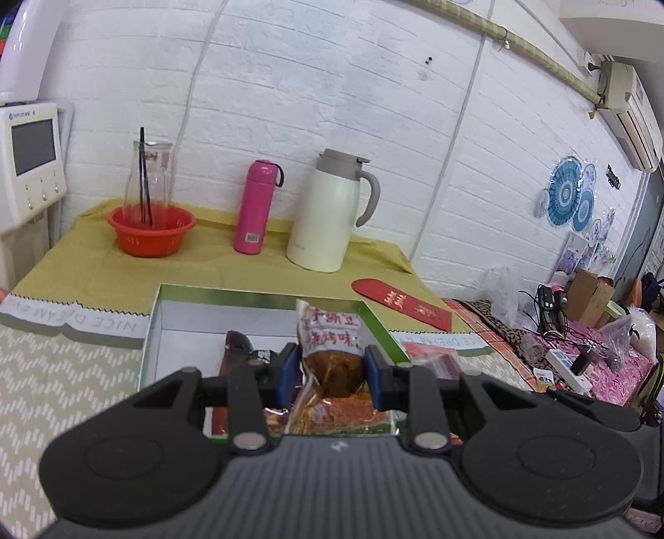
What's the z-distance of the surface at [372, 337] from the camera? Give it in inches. 16.2
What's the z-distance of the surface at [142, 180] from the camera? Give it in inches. 17.8
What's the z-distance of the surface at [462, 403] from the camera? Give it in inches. 3.4
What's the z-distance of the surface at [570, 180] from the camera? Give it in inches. 39.2
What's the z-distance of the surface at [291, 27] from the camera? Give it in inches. 20.0
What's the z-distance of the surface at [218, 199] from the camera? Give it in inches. 25.4
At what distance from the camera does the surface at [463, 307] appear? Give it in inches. 36.9
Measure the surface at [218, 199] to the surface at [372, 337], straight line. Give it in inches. 18.5
